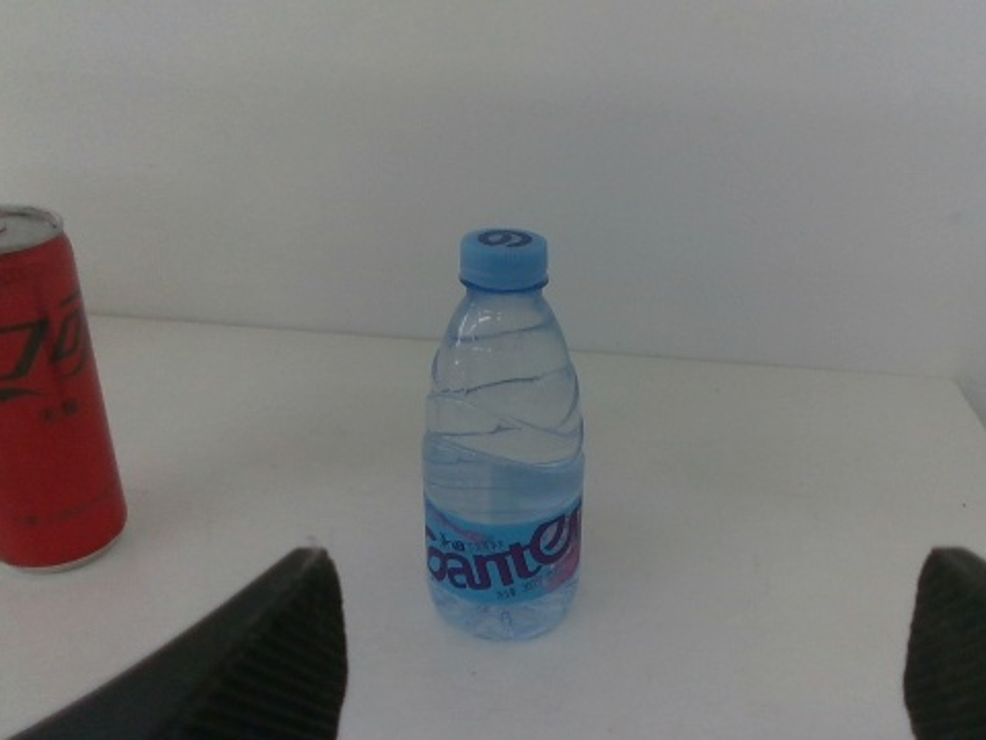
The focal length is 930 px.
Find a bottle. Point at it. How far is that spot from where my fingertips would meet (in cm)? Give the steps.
Where the fingertips would meet: pixel (631, 616), depth ≈ 11.9 cm
Bottle: pixel (504, 422), depth ≈ 33.6 cm
Forward = object depth - fingertip depth = 33.6 - 11.9 = 21.7 cm
Right of the fingertips ≈ -3.4 cm
Down from the fingertips ≈ -1.2 cm
Distance = √(forward² + right² + down²) = √(21.7² + (-3.4)² + (-1.2)²) = 22.0 cm
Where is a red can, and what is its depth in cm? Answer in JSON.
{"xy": [7, 336], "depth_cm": 35.7}
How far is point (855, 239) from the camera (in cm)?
60.3
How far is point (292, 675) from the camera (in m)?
0.099
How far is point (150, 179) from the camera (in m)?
0.636
